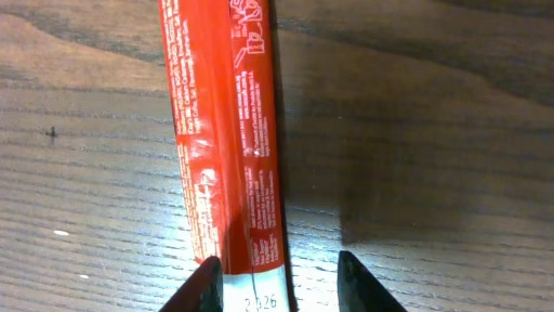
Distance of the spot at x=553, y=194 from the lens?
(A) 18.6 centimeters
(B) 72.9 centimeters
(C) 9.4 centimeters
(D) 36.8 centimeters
(C) 9.4 centimeters
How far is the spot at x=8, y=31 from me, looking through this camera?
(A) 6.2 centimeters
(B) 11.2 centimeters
(B) 11.2 centimeters
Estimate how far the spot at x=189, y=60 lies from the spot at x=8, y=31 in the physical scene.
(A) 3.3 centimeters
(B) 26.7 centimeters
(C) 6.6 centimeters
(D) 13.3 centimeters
(C) 6.6 centimeters
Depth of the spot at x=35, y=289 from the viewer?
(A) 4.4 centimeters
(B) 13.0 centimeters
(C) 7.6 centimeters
(B) 13.0 centimeters
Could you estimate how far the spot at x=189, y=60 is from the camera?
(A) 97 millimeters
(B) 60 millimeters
(A) 97 millimeters
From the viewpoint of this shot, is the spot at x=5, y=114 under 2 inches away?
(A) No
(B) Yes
(A) No
